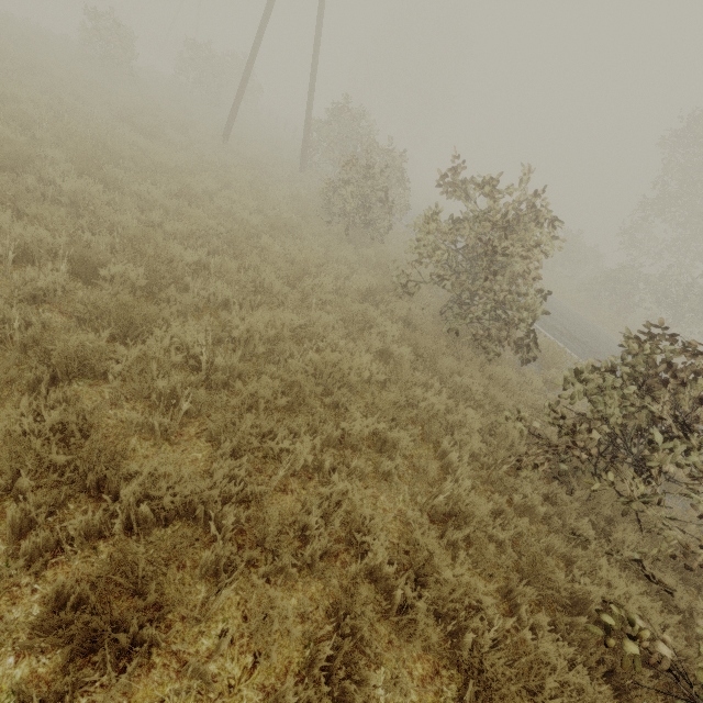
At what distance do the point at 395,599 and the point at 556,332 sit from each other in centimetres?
1154

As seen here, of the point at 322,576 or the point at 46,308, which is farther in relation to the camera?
the point at 46,308

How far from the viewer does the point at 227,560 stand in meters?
2.60

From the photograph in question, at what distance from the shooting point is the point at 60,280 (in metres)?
4.17

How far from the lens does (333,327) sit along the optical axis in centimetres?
621

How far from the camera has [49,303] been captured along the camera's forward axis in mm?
4250

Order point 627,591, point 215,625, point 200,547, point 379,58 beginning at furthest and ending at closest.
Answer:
point 379,58 > point 627,591 > point 200,547 > point 215,625

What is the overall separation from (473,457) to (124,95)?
17.2 m

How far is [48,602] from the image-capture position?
2.25 metres

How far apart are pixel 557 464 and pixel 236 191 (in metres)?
9.71

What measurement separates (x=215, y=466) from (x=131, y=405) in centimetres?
123

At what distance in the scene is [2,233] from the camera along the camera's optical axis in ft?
14.9

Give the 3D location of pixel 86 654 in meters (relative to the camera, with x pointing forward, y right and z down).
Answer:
(2.14, -1.61, 1.84)

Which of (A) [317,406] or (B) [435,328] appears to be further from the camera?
(B) [435,328]

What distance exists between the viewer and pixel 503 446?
5.12 m

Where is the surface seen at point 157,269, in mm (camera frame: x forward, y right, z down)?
(4859, -2680, -1131)

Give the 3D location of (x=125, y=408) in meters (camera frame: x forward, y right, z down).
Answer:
(3.56, -2.29, 0.57)

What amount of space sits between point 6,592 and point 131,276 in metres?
3.53

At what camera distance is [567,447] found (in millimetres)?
4344

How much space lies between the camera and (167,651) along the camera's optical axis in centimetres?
229

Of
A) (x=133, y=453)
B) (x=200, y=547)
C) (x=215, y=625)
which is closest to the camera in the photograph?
(x=215, y=625)
